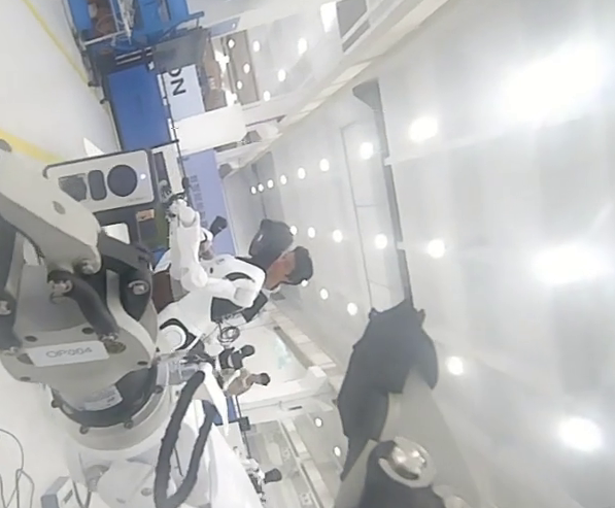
### Between pixel column 440, row 262 and pixel column 49, row 55, what's closest to the camera? Answer in a sentence.
The nearer to the camera, of pixel column 440, row 262 and pixel column 49, row 55, is pixel column 49, row 55.

### What is the distance between pixel column 431, row 204 and pixel column 440, row 262, measured point to point? Use m. Answer in a sentence.
The vector from pixel column 431, row 204 to pixel column 440, row 262 has a length of 0.7 m.

### What's the camera's distance to pixel column 547, row 238? Use m. Answer in a sentence.
Relative to the camera, pixel column 547, row 238 sits at a depth of 5.4 m.

### please estimate depth for pixel column 431, row 204
Use m. Answer in a sentence.
From the lens, pixel column 431, row 204 is about 6.6 m away.

### Is pixel column 582, row 2 or pixel column 128, row 200 the nearer one? Answer in a sentence.
Comparing pixel column 582, row 2 with pixel column 128, row 200, the nearer to the camera is pixel column 128, row 200.

### Tell me the distance from the viewpoint to pixel column 309, row 438. Use m. Answer in a sentence.
Pixel column 309, row 438 lies at roughly 6.7 m from the camera.

